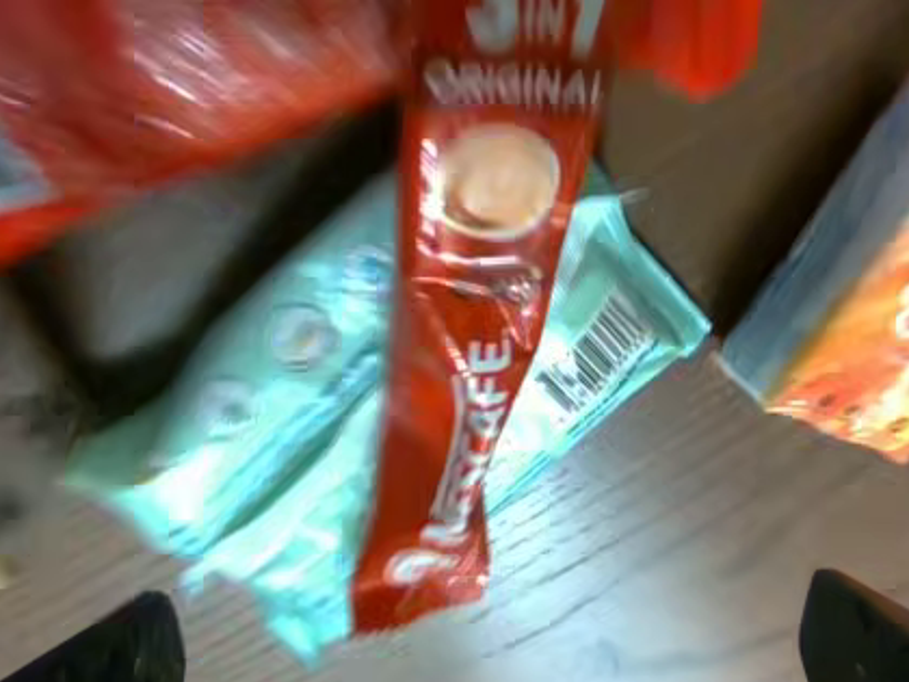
Gripper should approach the red sachet @ (507, 83). Up or down in the image?
up

fingertips past the red sachet @ (507, 83) after moving the gripper 0.6 inches forward?
no

Are my jaws positioned on the right of the pale green packet @ (626, 323)?
no

Is the red sachet @ (507, 83) a place that the pale green packet @ (626, 323) reaches by moving closer to the camera or farther from the camera?
closer

Which way in the image, up or down, should the robot move the red sachet @ (507, 83) to put it at the pale green packet @ (626, 323)?
down

